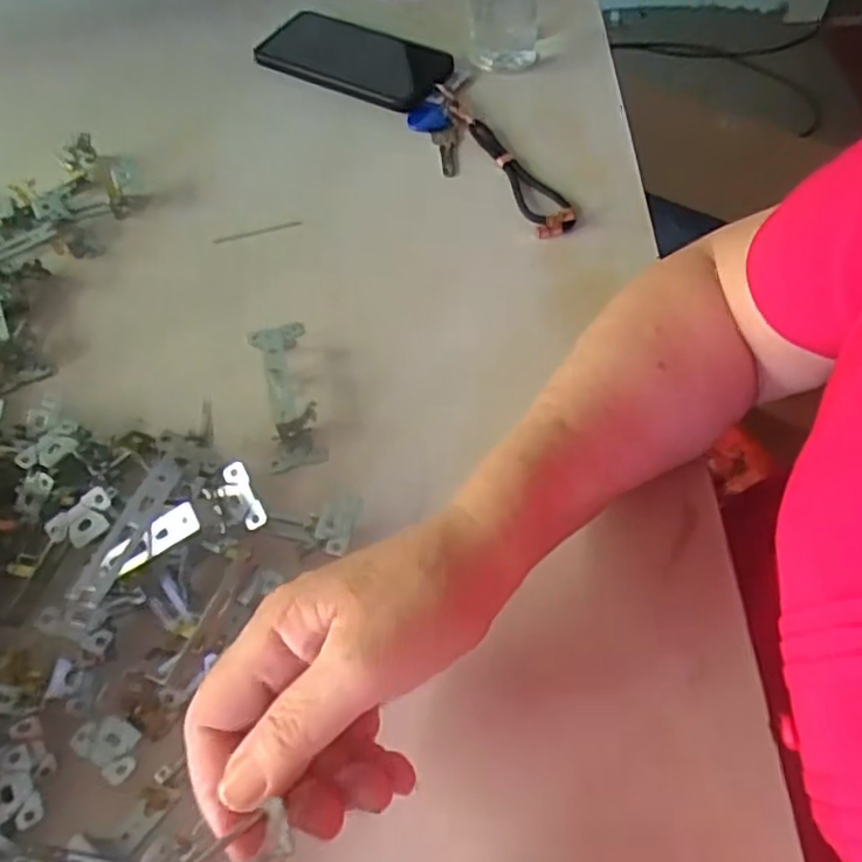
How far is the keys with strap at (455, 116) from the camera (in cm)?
56.8
